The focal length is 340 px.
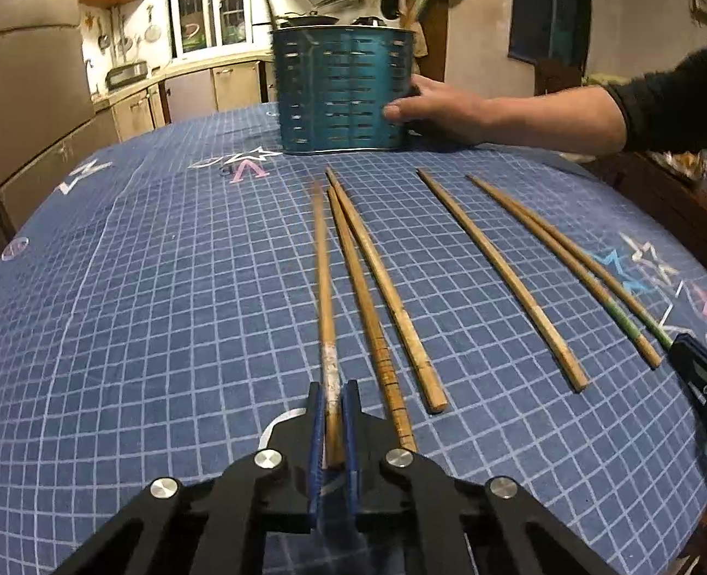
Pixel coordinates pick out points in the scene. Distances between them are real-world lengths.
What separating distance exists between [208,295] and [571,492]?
198mm

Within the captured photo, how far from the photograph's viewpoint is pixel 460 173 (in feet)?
1.007

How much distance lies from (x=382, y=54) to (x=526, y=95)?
5.112ft

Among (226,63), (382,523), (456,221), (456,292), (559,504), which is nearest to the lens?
(382,523)

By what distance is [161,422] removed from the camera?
114 millimetres

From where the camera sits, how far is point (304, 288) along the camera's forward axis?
0.176 m

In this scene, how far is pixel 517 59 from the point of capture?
1.195 metres

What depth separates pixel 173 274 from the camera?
7.30 inches

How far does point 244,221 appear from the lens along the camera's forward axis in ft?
0.754

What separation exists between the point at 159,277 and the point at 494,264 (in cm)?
20.7

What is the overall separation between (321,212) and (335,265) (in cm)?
6.3

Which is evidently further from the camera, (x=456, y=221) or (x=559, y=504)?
(x=456, y=221)

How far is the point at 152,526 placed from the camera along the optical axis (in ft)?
0.145

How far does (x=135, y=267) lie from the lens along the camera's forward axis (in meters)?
0.192

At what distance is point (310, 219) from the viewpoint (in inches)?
9.03

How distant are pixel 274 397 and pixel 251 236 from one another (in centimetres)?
12.3

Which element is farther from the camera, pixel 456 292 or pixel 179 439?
pixel 456 292

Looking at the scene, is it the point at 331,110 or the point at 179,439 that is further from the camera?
the point at 331,110

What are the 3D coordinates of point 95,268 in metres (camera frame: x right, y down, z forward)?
(-0.188, -0.018, 0.193)

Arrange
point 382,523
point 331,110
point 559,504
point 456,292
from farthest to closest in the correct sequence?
1. point 331,110
2. point 456,292
3. point 559,504
4. point 382,523

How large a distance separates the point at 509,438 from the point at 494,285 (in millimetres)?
93

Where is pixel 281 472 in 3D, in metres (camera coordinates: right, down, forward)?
(-0.017, 0.044, 0.070)

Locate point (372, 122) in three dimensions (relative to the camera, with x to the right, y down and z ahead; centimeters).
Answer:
(2.2, -17.3, 32.2)
